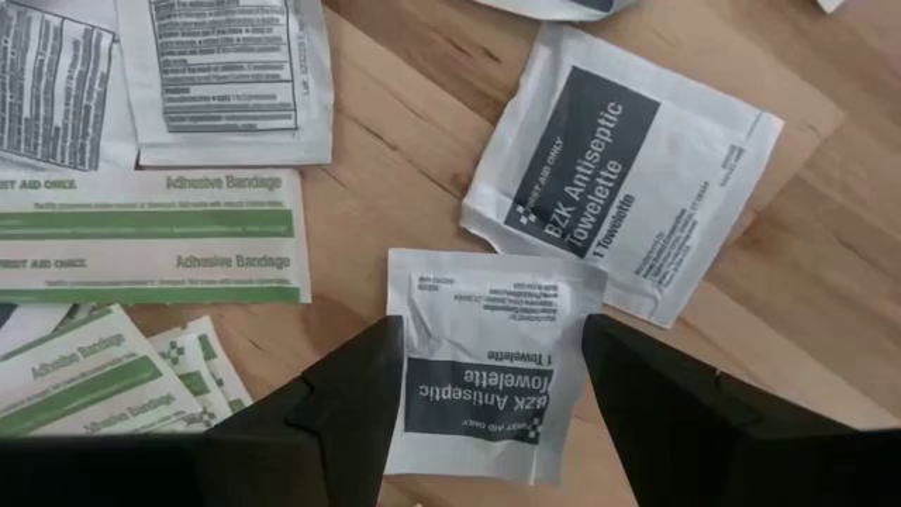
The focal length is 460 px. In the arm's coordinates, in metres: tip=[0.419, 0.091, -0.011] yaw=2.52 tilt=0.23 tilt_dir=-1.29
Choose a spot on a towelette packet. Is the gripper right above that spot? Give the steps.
Towelette packet: pixel (421, 304)
Going straight down, the gripper lands at: (502, 332)
Error right in the picture ≈ -0.020 m
Error up in the picture ≈ 0.007 m
Picture right, in the arm's axes = (cos(yaw), sin(yaw)) = (cos(2.52), sin(2.52)) = (-0.813, 0.582)
Picture up, in the arm's axes = (-sin(yaw), cos(yaw)) = (-0.582, -0.813)
Move = error right × picture right + error up × picture up = -0.020 × (-0.813, 0.582) + 0.007 × (-0.582, -0.813) = (0.012, -0.017) m
Goal = tip + move = (0.419, 0.091) + (0.012, -0.017) = (0.431, 0.074) m
Length of the move = √(0.012² + (-0.017)²) = 0.021 m
Lined up (within 0.02 m)? 0.021 ≥ 0.02, so no
